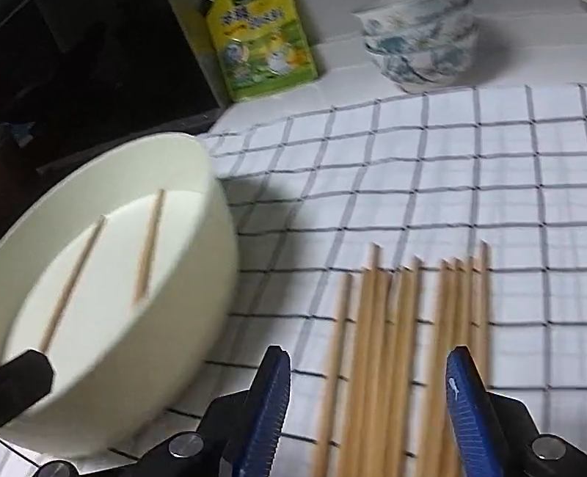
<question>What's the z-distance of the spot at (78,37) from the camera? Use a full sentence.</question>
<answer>The estimated depth of the spot at (78,37) from the camera is 22.2 inches.</answer>
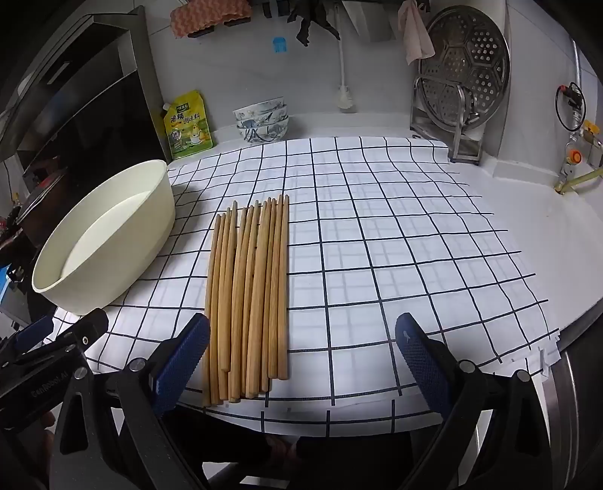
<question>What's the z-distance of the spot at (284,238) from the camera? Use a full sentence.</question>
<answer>The estimated depth of the spot at (284,238) from the camera is 9.9 inches.</answer>
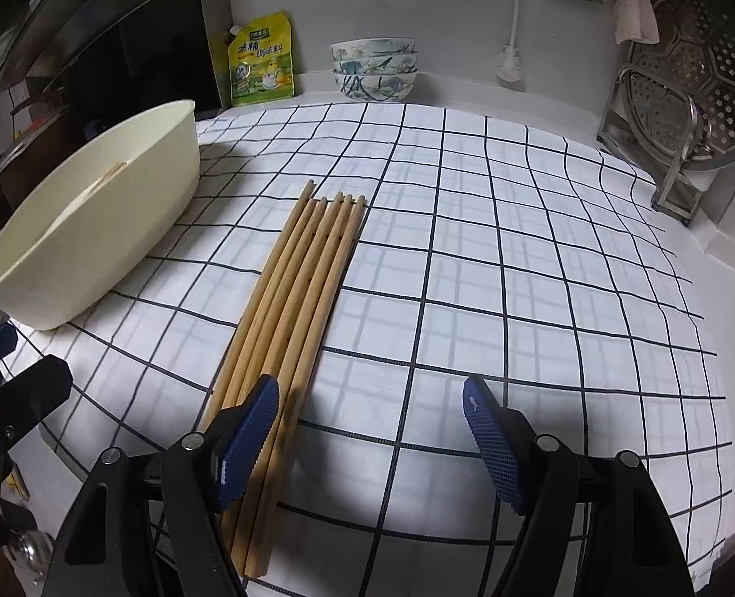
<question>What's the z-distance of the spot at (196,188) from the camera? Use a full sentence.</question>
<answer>The estimated depth of the spot at (196,188) from the camera is 10.0 inches.</answer>
